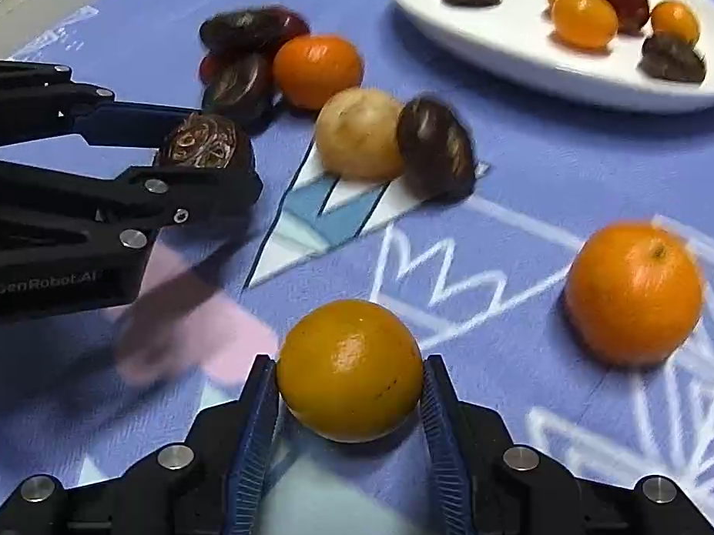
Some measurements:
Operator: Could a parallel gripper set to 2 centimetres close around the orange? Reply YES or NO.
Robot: NO
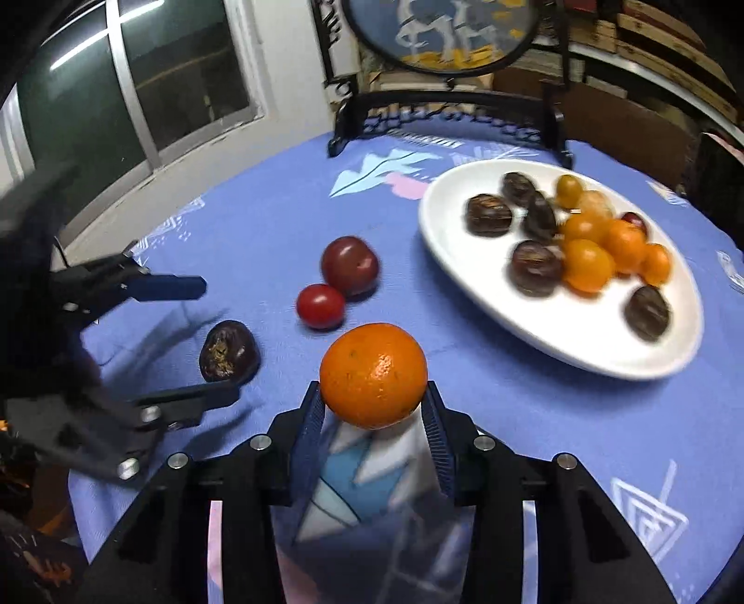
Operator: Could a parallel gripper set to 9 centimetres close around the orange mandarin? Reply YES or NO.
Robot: YES
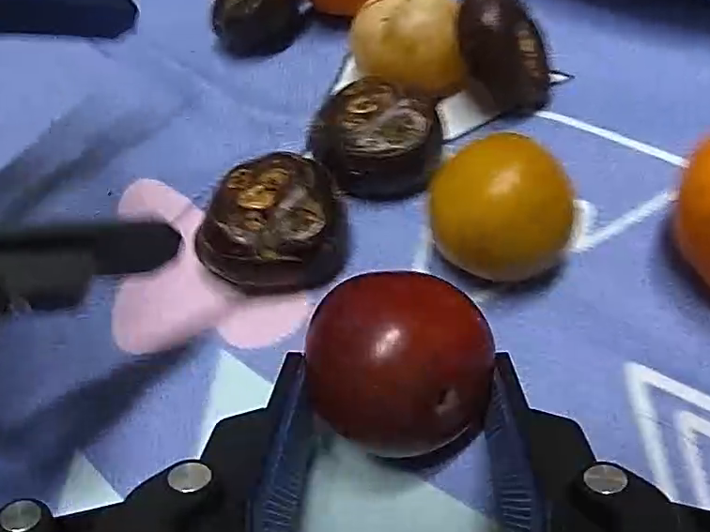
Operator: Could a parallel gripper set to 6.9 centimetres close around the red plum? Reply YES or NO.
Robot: YES
